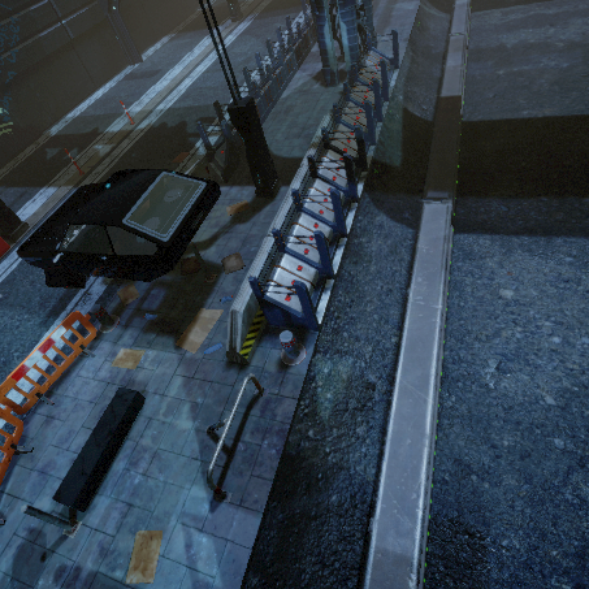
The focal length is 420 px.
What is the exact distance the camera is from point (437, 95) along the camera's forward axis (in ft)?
45.6

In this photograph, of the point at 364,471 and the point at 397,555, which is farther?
the point at 364,471

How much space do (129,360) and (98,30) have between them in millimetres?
19126

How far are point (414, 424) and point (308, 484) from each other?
184cm

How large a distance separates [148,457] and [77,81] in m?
18.9

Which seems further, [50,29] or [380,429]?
[50,29]

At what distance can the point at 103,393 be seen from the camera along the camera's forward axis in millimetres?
7861

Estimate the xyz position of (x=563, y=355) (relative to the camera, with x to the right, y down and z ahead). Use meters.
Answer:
(4.71, 1.03, 7.46)

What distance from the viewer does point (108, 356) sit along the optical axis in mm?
8397

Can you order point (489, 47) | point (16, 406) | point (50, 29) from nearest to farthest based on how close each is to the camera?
point (16, 406)
point (489, 47)
point (50, 29)

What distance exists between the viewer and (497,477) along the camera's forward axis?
6568mm

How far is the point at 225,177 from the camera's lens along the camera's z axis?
37.2ft

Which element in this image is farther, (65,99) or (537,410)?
(65,99)

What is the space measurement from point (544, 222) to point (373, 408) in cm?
591

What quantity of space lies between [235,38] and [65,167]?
36.9 feet

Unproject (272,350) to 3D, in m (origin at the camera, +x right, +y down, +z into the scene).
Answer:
(-0.40, 0.97, 7.60)

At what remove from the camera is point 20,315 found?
9858 mm

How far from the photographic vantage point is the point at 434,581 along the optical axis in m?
6.00

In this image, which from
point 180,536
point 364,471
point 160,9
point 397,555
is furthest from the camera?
point 160,9

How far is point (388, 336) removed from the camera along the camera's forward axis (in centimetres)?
838

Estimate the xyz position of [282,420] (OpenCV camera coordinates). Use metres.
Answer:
(-0.18, 1.94, 6.73)

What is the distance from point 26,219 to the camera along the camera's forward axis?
12.9 m

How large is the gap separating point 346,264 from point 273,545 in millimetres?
5096
